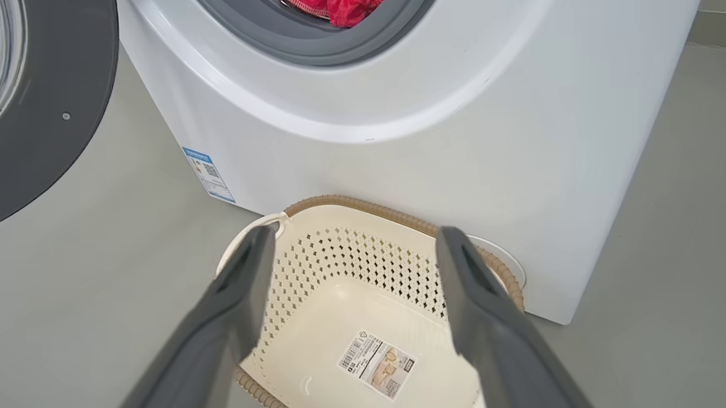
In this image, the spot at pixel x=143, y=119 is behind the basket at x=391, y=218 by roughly 59.3 cm.
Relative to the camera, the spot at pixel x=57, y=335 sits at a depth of 59.4 cm.
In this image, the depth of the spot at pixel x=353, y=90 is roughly 41.4 cm.
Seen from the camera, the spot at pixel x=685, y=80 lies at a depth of 82.5 cm.
